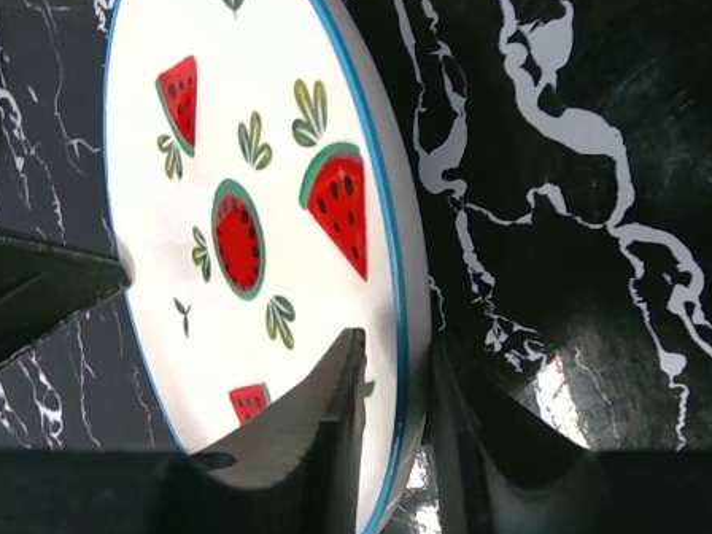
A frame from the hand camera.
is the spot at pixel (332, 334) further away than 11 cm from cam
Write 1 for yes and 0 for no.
1

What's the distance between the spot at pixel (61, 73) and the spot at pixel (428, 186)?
Looks like 20.7 cm.

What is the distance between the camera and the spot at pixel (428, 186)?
Maybe 20.5 cm.

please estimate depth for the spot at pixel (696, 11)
The depth is 15.2 cm.

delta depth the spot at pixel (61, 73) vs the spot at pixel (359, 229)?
14.2 cm farther.

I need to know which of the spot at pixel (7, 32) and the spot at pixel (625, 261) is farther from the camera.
The spot at pixel (7, 32) is the more distant one.

